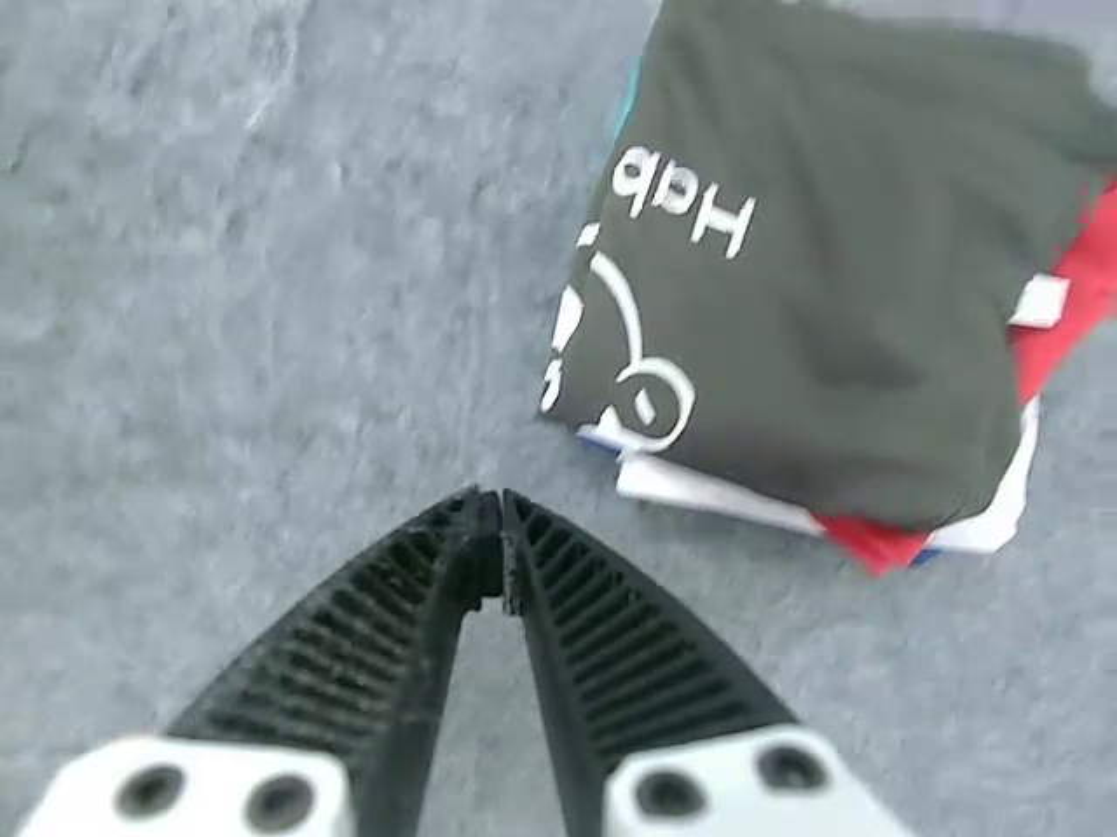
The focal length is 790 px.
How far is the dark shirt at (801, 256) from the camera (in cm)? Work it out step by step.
Actual size ≈ 16.6 cm
Edges: (595, 195), (1078, 339)
Apparent size = √((1078 − 595)² + (339 − 195)²) = 504 px
Distance from the camera = focal length × actual size / apparent size = 790 × 16.6 / 504 = 26.0 cm
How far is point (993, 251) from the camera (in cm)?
26.1
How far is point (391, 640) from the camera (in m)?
0.098
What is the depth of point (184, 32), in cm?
27.2
